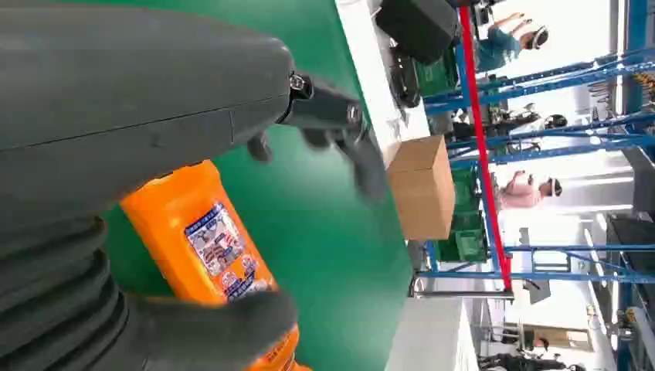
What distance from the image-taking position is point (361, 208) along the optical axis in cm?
68.5

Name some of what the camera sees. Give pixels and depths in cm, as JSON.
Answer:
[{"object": "orange bottle", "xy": [208, 239], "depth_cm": 28.6}]

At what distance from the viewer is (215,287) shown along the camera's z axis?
11.26 inches

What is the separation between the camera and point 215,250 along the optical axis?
0.951ft
